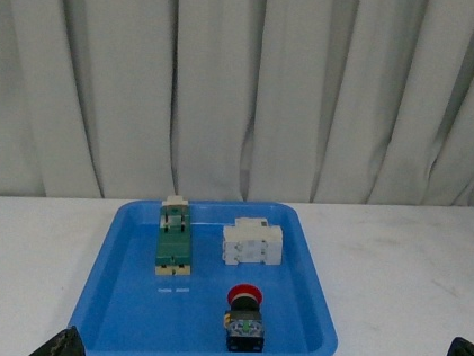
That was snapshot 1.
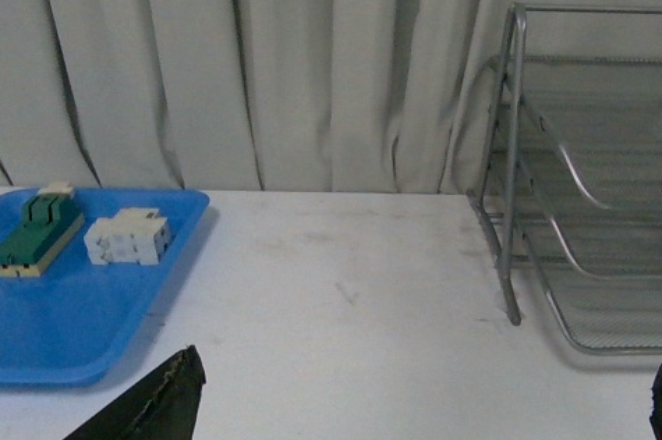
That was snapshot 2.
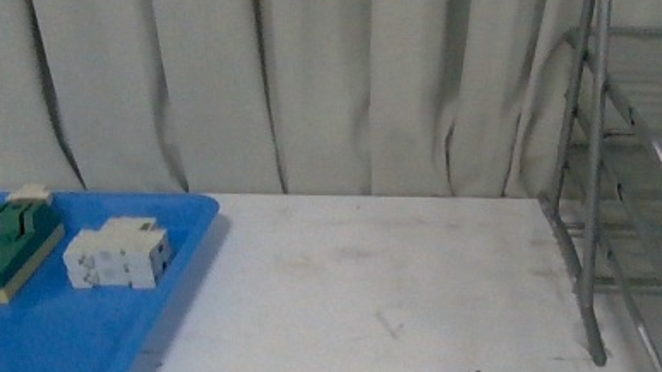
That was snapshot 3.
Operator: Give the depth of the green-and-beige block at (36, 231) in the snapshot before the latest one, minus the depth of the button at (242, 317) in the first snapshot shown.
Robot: 14.4 cm.
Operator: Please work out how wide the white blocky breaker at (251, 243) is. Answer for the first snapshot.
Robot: 7.5 cm.
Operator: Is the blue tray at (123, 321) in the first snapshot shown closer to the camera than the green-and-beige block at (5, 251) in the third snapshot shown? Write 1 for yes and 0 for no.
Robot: 1
